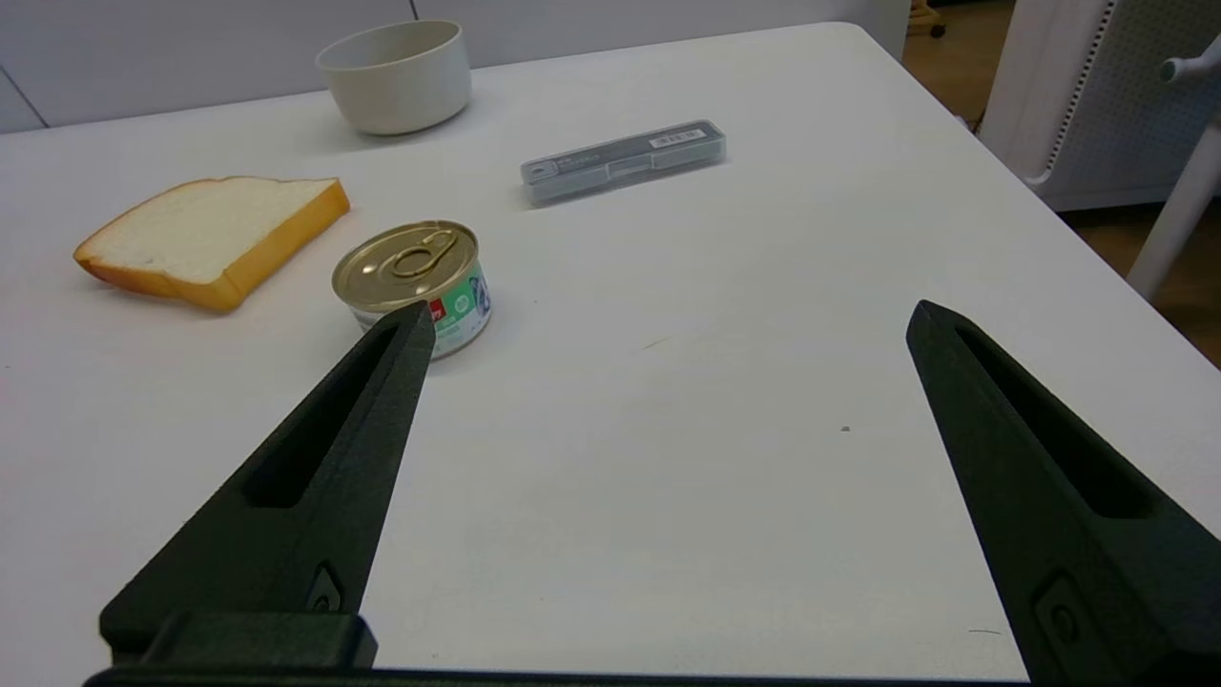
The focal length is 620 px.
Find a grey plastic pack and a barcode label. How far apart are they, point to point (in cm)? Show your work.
Grey plastic pack: at (616, 163), depth: about 36.9 cm
Barcode label: at (693, 135), depth: about 38.5 cm
Offset across the image: about 5.2 cm
Depth offset = 38.5 - 36.9 = 1.6 cm
Distance = sqrt(offset across the image^2 + depth offset^2) = sqrt(5.2^2 + 1.6^2) = 5.4 cm
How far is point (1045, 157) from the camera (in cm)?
132.6
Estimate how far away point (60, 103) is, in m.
0.600
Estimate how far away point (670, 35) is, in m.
0.580
